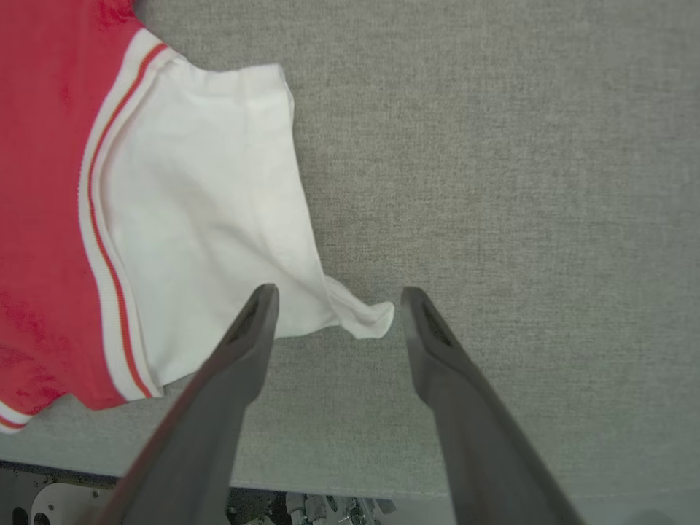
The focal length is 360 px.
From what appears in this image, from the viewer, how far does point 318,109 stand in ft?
0.470

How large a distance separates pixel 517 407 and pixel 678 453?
0.253 ft

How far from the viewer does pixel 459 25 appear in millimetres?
143

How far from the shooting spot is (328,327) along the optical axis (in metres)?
0.152

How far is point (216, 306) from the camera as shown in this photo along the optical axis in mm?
147

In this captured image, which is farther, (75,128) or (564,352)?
(564,352)

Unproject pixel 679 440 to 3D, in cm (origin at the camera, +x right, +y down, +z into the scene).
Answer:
(14.6, 7.9, 16.1)

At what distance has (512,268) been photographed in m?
0.152

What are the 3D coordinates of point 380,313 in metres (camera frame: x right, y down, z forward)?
(0.013, 0.021, 0.149)

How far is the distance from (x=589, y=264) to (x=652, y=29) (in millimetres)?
100

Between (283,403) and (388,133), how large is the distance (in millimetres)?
123

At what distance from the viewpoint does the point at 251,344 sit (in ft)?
0.275

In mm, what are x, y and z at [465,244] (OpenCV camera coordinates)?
(47, -7, 151)

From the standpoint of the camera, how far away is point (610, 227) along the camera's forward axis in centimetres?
15.0

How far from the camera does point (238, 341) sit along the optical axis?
84mm

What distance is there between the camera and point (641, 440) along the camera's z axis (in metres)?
0.161

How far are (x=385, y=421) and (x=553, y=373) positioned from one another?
0.075m

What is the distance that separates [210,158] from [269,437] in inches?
4.81

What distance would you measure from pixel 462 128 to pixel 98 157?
0.148m
